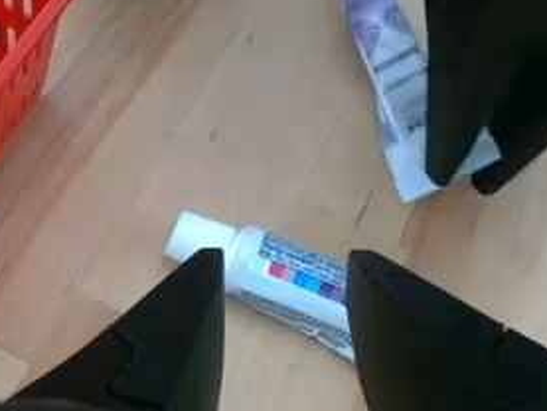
### does the point at <68, 80> sit further than 0.5 metres away from the lens
Write 1 for yes and 0 for no.
0

### Hey, which is nearer the camera, the point at <328, 22> or the point at <158, 362>?
The point at <158, 362>.

### Between the point at <328, 22> and the point at <68, 80>, how far is it?
0.107 metres.

### What's the straight distance from the point at <467, 204> over to the point at <439, 159>?
0.036 metres.

